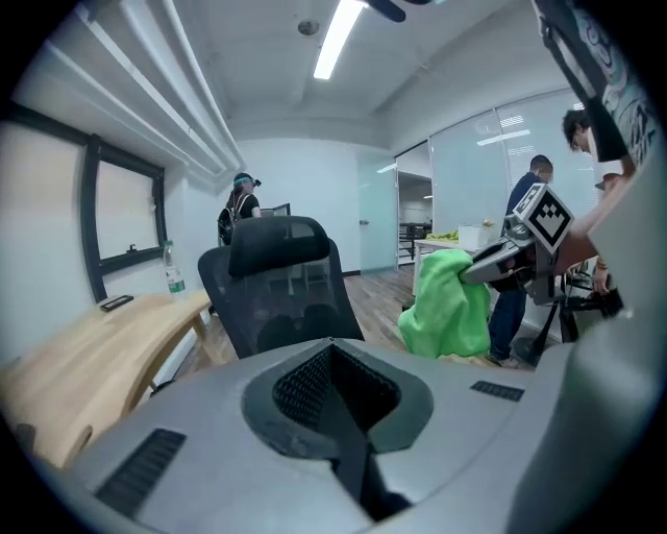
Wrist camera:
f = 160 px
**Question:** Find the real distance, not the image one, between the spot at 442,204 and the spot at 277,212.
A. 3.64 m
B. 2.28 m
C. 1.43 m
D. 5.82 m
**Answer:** B.

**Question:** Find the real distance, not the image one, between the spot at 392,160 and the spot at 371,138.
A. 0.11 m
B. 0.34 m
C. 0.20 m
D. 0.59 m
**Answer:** D.

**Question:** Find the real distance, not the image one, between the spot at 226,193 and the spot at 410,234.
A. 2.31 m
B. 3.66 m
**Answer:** B.

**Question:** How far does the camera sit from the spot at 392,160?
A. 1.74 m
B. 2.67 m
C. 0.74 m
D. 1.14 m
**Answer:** B.

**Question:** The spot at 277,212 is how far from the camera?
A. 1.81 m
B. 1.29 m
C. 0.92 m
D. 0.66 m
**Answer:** A.

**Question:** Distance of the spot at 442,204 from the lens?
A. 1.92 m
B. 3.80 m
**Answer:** A.

